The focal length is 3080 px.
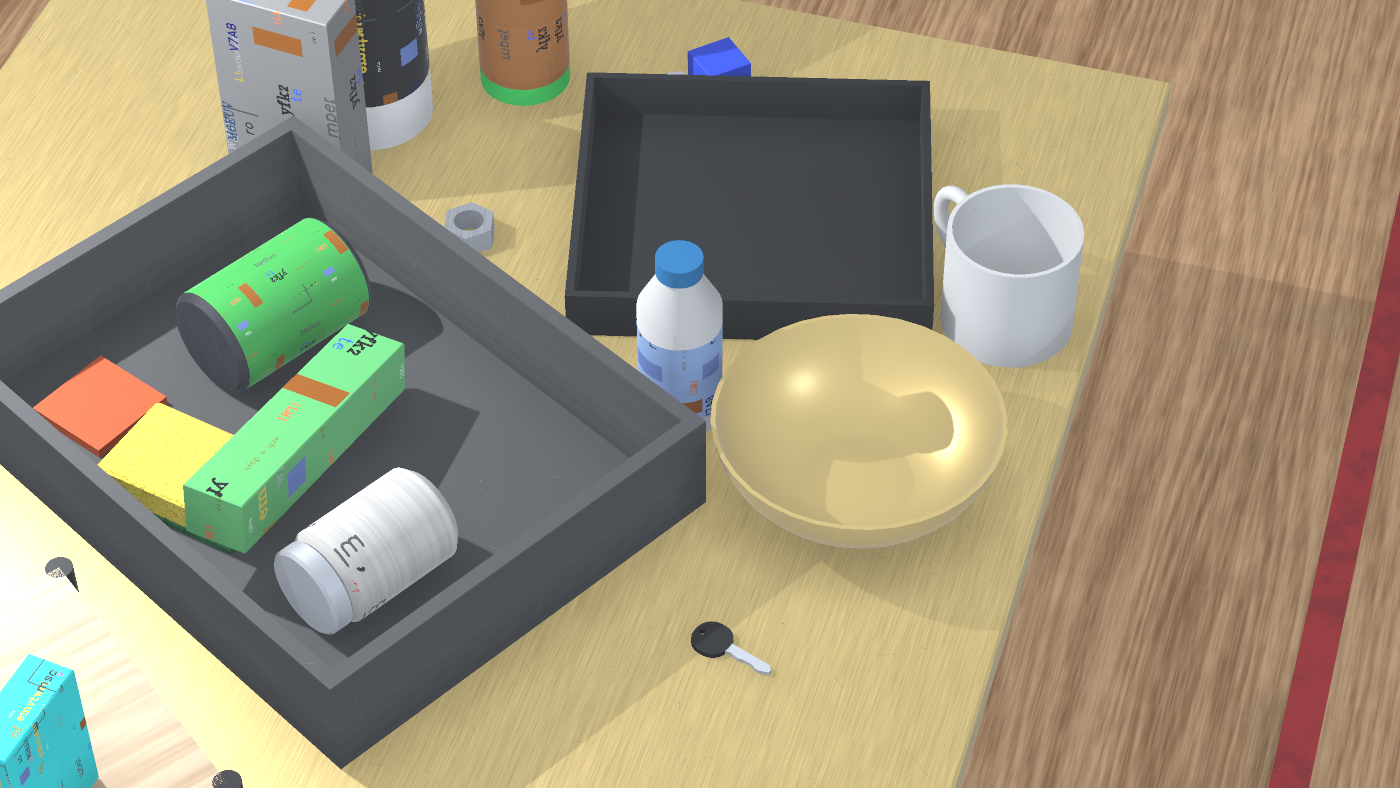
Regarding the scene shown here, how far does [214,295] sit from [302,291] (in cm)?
5.7

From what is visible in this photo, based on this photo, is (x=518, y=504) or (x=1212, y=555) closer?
(x=518, y=504)

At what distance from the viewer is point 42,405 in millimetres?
1997

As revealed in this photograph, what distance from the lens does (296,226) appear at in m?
2.025

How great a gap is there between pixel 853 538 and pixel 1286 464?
1.099m

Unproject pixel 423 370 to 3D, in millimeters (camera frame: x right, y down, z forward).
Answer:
(-182, -15, 2029)

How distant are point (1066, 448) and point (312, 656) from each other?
1251mm

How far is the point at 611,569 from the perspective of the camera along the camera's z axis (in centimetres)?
191.1

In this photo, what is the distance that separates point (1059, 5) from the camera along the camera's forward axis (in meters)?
3.334

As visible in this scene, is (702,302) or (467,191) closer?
(702,302)

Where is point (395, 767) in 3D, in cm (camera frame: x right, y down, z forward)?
(-17.9, 21.9, 180.8)

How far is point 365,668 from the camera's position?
1768 millimetres

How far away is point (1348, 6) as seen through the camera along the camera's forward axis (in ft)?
10.932

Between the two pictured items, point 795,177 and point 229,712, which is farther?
point 795,177

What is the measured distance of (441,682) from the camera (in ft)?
6.026

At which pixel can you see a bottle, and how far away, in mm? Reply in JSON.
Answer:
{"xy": [681, 328], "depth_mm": 1920}

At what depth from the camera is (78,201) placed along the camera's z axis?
7.045 ft

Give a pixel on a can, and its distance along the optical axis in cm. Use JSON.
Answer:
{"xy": [273, 304], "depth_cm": 197.9}

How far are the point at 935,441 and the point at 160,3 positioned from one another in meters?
0.718
